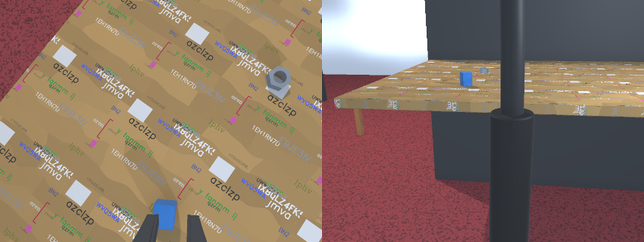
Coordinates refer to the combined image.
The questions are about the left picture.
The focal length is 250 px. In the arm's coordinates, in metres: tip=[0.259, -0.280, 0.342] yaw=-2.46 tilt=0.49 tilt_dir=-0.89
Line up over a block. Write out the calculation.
Block: pixel (165, 213)
Where the gripper would land: (185, 174)
Offset right in the picture ≈ -0.025 m
Offset up in the picture ≈ -0.049 m
Picture right, in the arm's axes = (cos(yaw), sin(yaw)) = (cos(-2.46), sin(-2.46)) = (-0.777, -0.630)
Picture up, in the arm's axes = (-sin(yaw), cos(yaw)) = (0.630, -0.777)
Move = offset right * picture right + offset up * picture up = -0.025 * (-0.777, -0.630) + (-0.049) * (0.630, -0.777) = (-0.011, 0.054) m
Target = tip + move = (0.259, -0.280) + (-0.011, 0.054) = (0.248, -0.226) m
Distance to move = sqrt((-0.011)^2 + 0.054^2) = 0.055 m
Lined up already (within 0.02 m)? 0.055 >= 0.02, so no
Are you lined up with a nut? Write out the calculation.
Nut: pixel (283, 74)
Where the gripper would land: (185, 174)
Offset right in the picture ≈ 0.153 m
Offset up in the picture ≈ 0.160 m
Picture right, in the arm's axes = (cos(yaw), sin(yaw)) = (cos(-2.46), sin(-2.46)) = (-0.777, -0.630)
Picture up, in the arm's axes = (-sin(yaw), cos(yaw)) = (0.630, -0.777)
Move = offset right * picture right + offset up * picture up = 0.153 * (-0.777, -0.630) + 0.160 * (0.630, -0.777) = (-0.018, -0.221) m
Target = tip + move = (0.259, -0.280) + (-0.018, -0.221) = (0.241, -0.501) m
Distance to move = sqrt((-0.018)^2 + (-0.221)^2) = 0.222 m
Lined up (within 0.02 m)? 0.222 >= 0.02, so no
